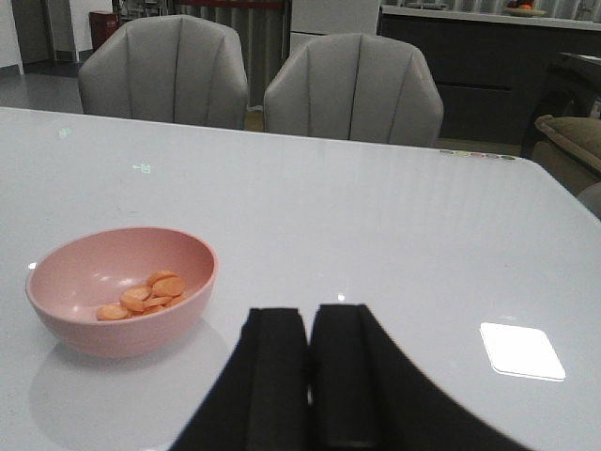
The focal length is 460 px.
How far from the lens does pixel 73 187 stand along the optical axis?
626mm

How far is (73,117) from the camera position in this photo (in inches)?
36.23

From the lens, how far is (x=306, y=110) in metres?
1.289

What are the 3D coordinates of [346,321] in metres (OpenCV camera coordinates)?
(0.011, 0.024, 0.102)

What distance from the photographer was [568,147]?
1.410 metres

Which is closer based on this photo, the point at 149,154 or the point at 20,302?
the point at 20,302

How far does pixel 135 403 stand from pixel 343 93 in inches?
43.84

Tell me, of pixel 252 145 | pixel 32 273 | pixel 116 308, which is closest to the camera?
pixel 32 273

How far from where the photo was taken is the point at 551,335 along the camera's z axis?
16.45 inches

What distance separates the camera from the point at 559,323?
0.435 m

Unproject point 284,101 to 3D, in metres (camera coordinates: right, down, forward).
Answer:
(-0.037, -0.304, 1.238)

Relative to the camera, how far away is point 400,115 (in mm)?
1242

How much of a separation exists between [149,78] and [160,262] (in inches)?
42.79

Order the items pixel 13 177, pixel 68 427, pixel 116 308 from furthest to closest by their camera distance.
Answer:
pixel 13 177 > pixel 116 308 > pixel 68 427

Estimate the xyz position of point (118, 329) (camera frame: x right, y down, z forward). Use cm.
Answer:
(-11.4, 7.3, 29.8)

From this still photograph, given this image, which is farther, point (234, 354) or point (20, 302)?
point (20, 302)

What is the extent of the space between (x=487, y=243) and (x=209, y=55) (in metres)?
1.020

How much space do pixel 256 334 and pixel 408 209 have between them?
568 millimetres

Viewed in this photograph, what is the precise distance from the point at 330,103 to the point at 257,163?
598 mm

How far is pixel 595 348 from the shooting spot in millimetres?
406

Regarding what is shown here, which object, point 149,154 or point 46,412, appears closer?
point 46,412

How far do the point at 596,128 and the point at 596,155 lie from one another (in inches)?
6.00

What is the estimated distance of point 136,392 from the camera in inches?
12.79
